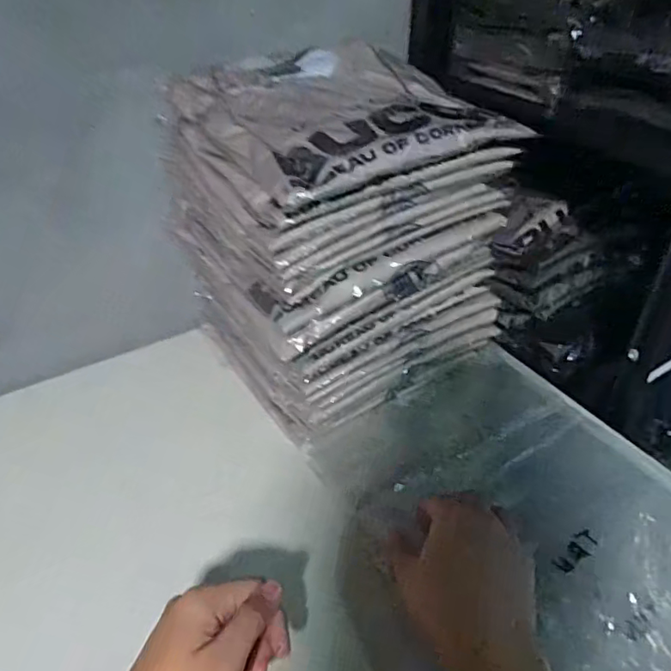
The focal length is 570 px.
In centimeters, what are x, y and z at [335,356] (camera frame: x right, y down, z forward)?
(0.0, 1.9, 52.6)

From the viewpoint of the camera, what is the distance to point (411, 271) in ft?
1.676

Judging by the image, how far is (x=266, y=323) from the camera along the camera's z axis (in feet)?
1.620

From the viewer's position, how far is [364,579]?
465 mm

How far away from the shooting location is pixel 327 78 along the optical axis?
542mm

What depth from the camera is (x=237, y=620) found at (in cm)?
36.3

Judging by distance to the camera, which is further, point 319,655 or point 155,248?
point 155,248

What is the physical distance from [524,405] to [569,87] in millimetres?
323

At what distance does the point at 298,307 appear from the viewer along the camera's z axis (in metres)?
0.467

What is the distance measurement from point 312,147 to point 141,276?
42.2 centimetres

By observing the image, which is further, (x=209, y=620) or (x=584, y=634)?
(x=584, y=634)

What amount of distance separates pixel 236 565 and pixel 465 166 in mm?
385

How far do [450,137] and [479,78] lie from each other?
277mm

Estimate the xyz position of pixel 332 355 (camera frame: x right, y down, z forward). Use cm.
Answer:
(-0.2, 1.8, 52.4)

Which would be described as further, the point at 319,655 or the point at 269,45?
the point at 269,45

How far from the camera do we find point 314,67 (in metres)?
0.554

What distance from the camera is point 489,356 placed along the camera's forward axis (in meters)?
0.646

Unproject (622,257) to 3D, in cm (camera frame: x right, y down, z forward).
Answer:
(39.0, -10.6, 77.6)

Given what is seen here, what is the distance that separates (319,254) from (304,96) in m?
0.161

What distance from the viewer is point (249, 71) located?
0.553 metres

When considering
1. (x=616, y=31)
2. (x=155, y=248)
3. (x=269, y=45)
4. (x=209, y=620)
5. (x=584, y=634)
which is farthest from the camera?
(x=155, y=248)

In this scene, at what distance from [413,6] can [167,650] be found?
2.208 ft

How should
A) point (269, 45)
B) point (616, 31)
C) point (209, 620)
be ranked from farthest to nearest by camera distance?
point (269, 45) → point (616, 31) → point (209, 620)
